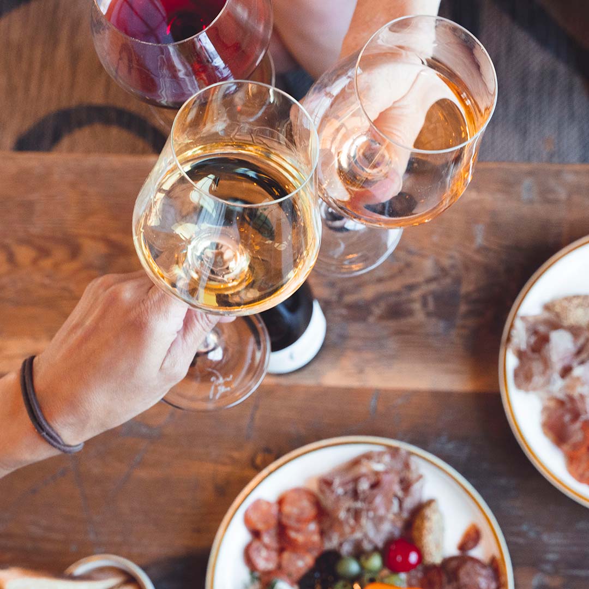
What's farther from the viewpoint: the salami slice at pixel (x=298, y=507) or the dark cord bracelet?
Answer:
salami slice
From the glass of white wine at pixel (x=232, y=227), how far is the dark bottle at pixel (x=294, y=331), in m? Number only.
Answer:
0.229
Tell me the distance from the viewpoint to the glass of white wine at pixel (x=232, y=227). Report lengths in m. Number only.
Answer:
0.471
